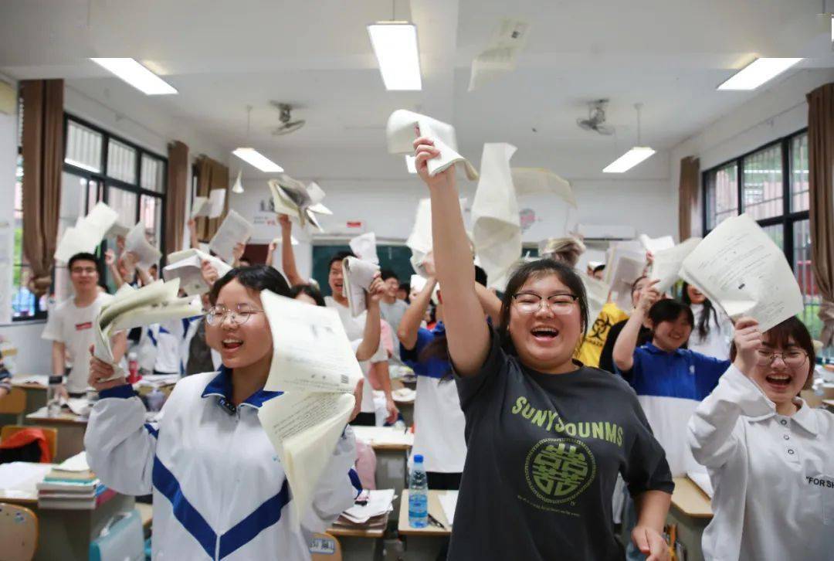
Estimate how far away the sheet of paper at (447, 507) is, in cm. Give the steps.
Edge pixels: (451, 490), (448, 524)
True size ≈ 14.7 cm
Size in the image = sqrt((451 - 448)^2 + (524 - 490)^2) = 34 px
Focal length ≈ 510 px
Depth = focal length * true size / size in the image = 510 * 14.7 / 34 = 220.5 cm
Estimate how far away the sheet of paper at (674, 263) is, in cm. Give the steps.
Edge pixels: (692, 237), (661, 292)
True size ≈ 24.0 cm
Size in the image = sqrt((692 - 661)^2 + (292 - 237)^2) = 63 px
Depth = focal length * true size / size in the image = 510 * 24.0 / 63 = 194.3 cm
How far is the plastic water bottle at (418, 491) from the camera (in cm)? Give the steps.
Edge pixels: (418, 453), (418, 529)
True size ≈ 31.1 cm
Size in the image = 529 - 453 = 76 px
Depth = focal length * true size / size in the image = 510 * 31.1 / 76 = 208.7 cm
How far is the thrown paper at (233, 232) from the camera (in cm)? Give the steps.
Edge pixels: (243, 217), (218, 257)
True size ≈ 30.9 cm
Size in the image = sqrt((243 - 218)^2 + (257 - 217)^2) = 47 px
Depth = focal length * true size / size in the image = 510 * 30.9 / 47 = 335.3 cm
